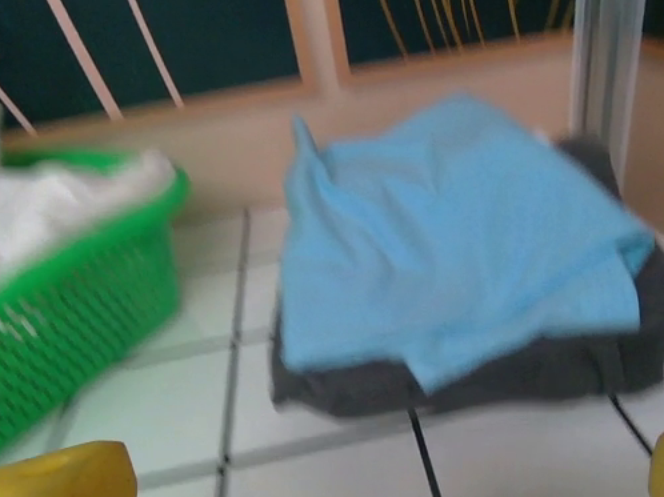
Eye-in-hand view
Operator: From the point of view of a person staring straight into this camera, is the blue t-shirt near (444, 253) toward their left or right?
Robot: Left
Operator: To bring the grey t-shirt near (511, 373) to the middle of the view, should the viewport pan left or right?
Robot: Right
